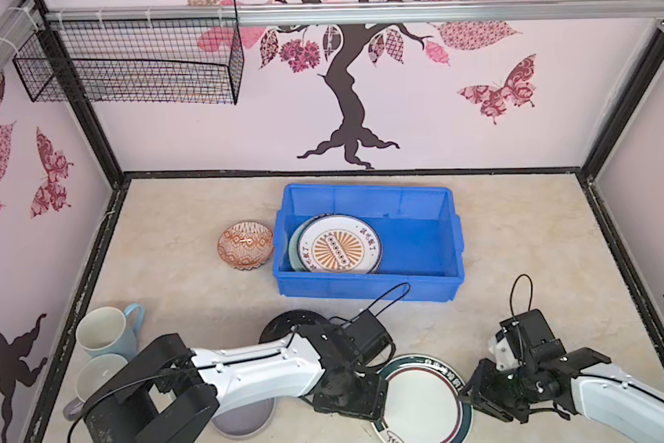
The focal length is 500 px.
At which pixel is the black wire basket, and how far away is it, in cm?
(69, 60), 99.4 cm
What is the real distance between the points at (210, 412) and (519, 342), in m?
0.475
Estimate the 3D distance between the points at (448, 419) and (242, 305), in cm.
44.5
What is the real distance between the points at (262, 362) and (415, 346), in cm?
46.9
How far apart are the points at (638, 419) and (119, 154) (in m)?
1.174
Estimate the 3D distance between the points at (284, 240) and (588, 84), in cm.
77.0
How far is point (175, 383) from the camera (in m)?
0.501
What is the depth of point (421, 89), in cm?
111.3
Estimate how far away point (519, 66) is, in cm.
107.9
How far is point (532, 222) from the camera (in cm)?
114.0
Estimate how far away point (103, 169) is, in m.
1.208
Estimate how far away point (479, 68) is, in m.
1.068
